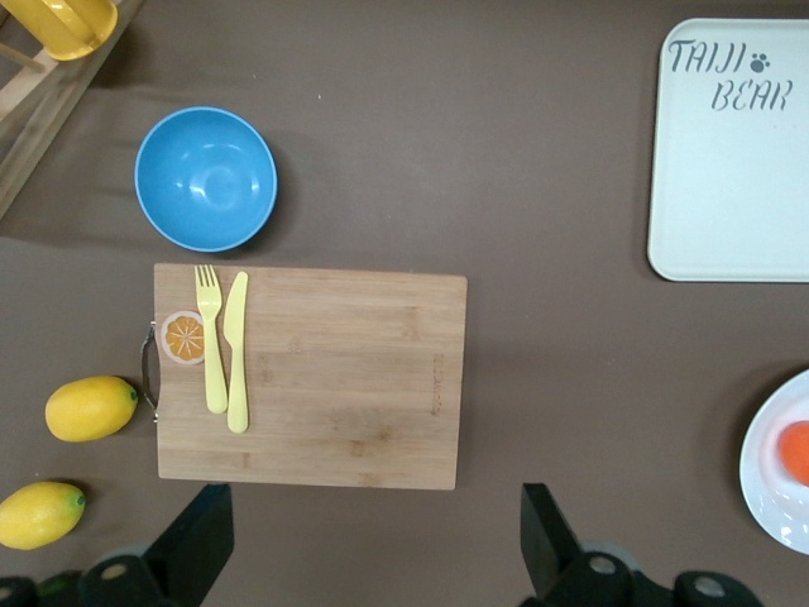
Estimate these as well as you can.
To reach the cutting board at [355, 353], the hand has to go left.
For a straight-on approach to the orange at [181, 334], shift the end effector 22.8 cm left and 0.5 cm up.
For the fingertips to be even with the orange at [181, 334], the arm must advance 34.8 cm.
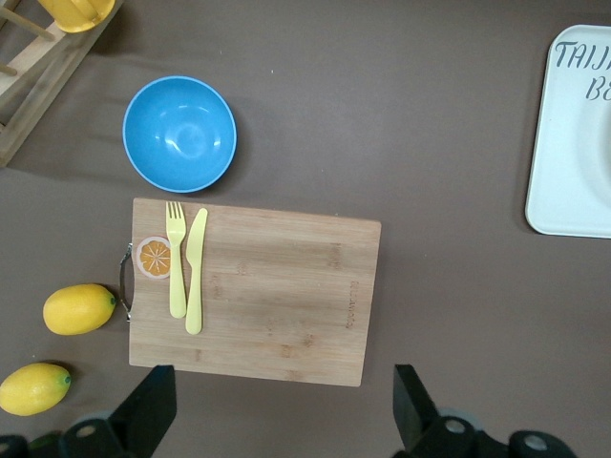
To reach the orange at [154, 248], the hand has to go left.
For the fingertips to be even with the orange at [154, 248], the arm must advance 32.4 cm.
